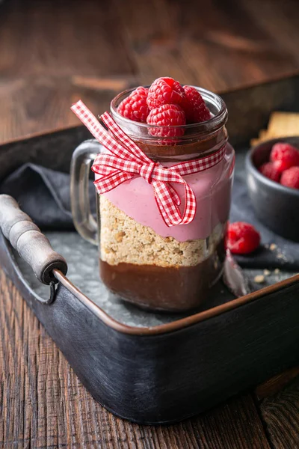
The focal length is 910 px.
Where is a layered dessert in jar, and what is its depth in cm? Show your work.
Location: (137, 210)
Opposite edges: (155, 309), (180, 84)
Apparent span = √((180 - 155)² + (309 - 84)²) = 226 px
True span ≈ 12.5 cm
Depth = focal length × true span / apparent span = 910 × 12.5 / 226 = 50.3 cm
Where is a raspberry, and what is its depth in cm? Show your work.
Location: (167, 120)
Opposite edges: (146, 122), (185, 119)
Apparent span = √((185 - 146)² + (122 - 119)²) = 39 px
True span ≈ 2.1 cm
Depth = focal length × true span / apparent span = 910 × 2.1 / 39 = 49.0 cm
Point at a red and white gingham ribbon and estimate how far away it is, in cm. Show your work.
Location: (143, 166)
Opposite edges: (71, 108), (195, 202)
Apparent span = √((195 - 71)² + (202 - 108)²) = 156 px
True span ≈ 8.4 cm
Depth = focal length × true span / apparent span = 910 × 8.4 / 156 = 49.0 cm
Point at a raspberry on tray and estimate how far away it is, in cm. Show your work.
Location: (242, 238)
Opposite edges: (228, 228), (257, 247)
Apparent span = √((257 - 228)² + (247 - 228)²) = 35 px
True span ≈ 2.2 cm
Depth = focal length × true span / apparent span = 910 × 2.2 / 35 = 57.2 cm
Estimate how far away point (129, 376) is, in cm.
44.9
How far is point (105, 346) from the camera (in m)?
0.448
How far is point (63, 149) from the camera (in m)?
0.633
